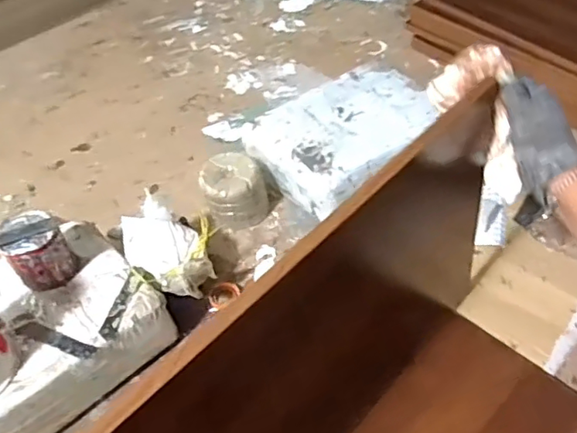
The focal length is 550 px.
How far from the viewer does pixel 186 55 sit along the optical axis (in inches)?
46.86

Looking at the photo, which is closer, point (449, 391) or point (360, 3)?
point (449, 391)

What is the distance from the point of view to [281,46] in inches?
47.24

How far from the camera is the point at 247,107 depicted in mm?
1076

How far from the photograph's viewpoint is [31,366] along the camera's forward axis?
642mm

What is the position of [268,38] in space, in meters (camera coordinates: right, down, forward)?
(-0.037, -0.382, 1.226)

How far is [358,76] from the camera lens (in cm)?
93.7

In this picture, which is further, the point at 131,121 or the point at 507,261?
the point at 131,121

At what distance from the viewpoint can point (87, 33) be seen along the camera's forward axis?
49.72 inches

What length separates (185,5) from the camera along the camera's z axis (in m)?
1.32

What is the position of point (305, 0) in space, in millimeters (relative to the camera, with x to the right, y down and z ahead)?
(46, -502, 1317)

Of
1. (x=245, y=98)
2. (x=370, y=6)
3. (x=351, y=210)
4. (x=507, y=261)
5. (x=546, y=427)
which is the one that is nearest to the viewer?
(x=351, y=210)

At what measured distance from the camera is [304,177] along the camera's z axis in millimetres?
822

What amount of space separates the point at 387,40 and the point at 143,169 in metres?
0.58

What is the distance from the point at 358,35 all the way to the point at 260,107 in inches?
12.09

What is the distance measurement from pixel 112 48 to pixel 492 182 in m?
0.95

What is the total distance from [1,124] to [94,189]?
241 mm

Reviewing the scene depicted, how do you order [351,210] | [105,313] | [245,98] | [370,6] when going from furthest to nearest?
[370,6], [245,98], [105,313], [351,210]

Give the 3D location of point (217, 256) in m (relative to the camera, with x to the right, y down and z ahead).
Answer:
(-0.103, 0.061, 0.847)

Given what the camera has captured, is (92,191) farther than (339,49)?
No

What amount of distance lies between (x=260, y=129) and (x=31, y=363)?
445 mm

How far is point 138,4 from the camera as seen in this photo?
132.7cm

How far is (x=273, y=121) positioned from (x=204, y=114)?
24.1 centimetres
